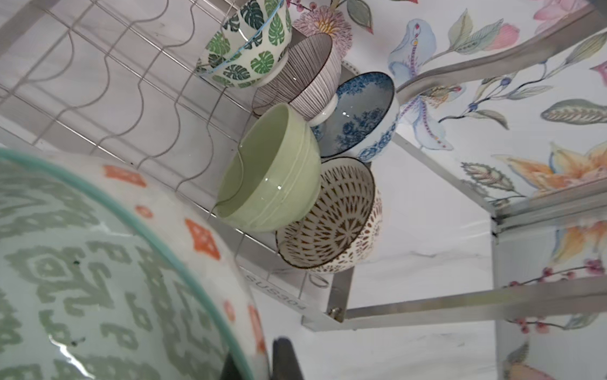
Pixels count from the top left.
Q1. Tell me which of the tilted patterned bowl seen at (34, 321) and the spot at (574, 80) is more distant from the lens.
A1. the spot at (574, 80)

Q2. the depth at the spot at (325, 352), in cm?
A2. 41.0cm

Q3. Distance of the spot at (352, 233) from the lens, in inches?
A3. 12.4in

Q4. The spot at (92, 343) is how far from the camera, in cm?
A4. 12.7cm

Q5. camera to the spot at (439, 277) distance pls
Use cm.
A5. 55.1cm

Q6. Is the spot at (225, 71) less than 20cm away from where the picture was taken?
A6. nope

